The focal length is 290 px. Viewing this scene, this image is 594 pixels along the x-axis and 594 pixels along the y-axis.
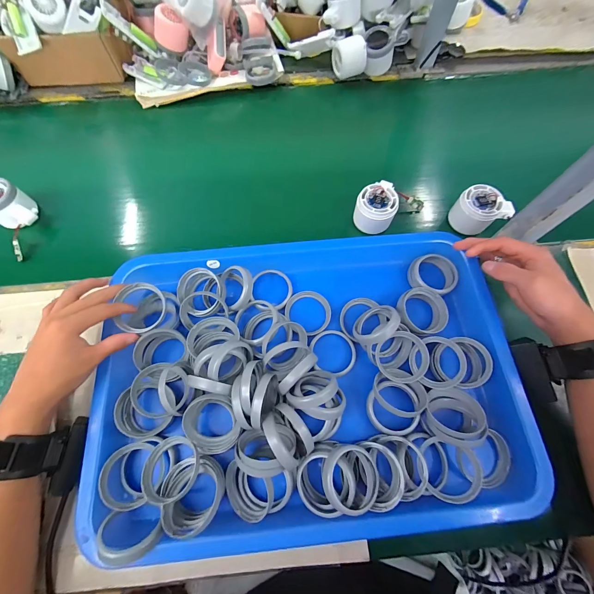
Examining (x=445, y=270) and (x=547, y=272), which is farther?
(x=445, y=270)

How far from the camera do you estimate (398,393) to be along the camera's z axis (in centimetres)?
34.7

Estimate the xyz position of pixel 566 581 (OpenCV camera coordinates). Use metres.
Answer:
(0.587, 0.620, 0.626)

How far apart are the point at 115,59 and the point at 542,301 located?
0.79 meters

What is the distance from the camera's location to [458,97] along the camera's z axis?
60.1 cm

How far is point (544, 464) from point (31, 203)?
759 mm

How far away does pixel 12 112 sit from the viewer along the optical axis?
0.58 metres

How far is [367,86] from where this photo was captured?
596mm

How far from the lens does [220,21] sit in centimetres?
54.0

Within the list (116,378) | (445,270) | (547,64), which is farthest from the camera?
(547,64)

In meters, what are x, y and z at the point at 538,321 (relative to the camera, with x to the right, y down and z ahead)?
(0.277, 0.028, 0.329)

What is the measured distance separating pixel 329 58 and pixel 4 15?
1.857 feet

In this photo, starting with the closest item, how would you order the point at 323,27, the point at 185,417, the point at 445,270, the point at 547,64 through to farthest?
the point at 185,417 → the point at 445,270 → the point at 323,27 → the point at 547,64

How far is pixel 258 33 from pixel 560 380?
0.77m

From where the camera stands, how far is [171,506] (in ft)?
0.93

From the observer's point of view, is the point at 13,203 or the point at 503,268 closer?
the point at 503,268

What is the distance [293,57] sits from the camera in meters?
0.59

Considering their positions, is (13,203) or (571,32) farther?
(571,32)

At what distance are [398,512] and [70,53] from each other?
0.86 meters

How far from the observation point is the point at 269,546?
295mm

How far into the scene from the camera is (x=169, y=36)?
1.786 feet

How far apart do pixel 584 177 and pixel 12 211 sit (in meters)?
0.72

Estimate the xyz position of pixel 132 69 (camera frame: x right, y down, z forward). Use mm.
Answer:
(-321, -445, 561)
